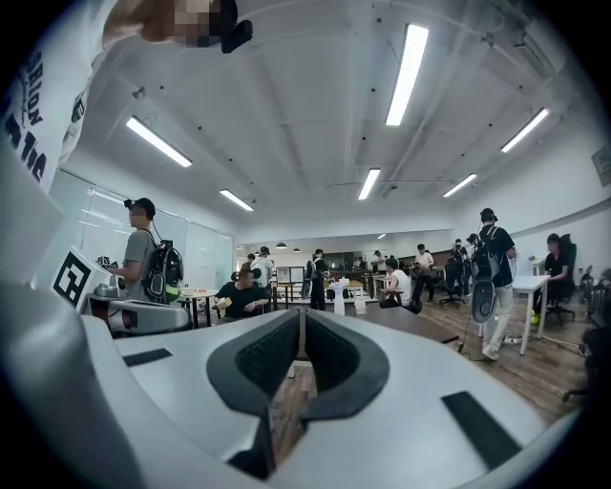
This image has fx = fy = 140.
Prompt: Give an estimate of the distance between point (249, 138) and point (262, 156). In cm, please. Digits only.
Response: 59.1

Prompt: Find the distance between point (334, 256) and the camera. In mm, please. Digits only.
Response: 5667

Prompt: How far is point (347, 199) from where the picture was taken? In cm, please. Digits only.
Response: 472.8

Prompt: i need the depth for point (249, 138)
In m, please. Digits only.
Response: 2.525

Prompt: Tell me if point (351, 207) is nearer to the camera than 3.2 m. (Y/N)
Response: N

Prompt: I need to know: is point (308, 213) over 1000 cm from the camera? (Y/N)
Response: N

